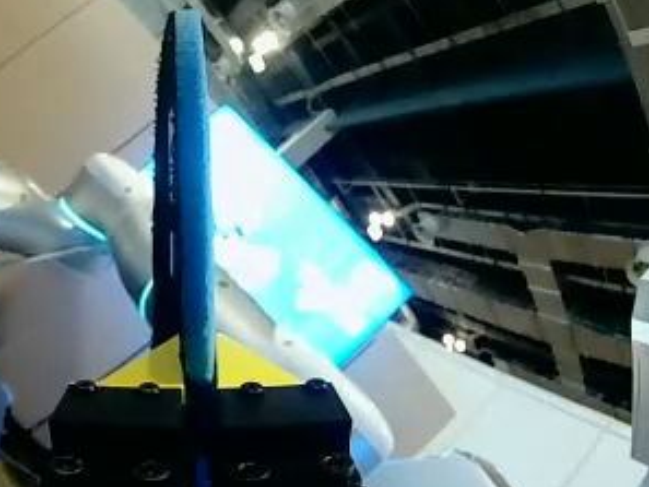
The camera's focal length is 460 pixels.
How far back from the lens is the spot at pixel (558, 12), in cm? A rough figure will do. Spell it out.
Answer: Three hundred fifty-six centimetres
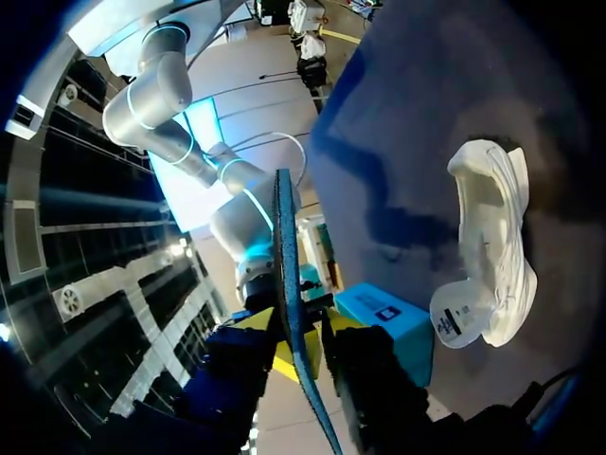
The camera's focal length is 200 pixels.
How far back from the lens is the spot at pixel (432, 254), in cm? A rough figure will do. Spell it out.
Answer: Thirty-five centimetres
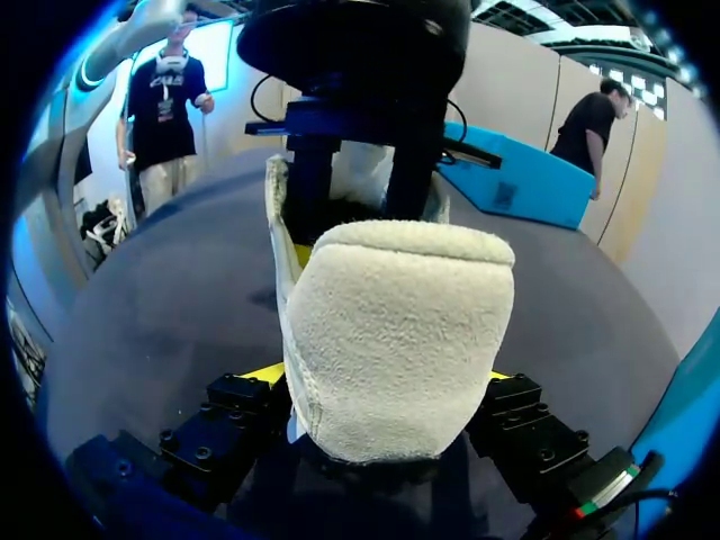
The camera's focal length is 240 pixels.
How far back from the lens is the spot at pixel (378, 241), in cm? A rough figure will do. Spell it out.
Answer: Five centimetres
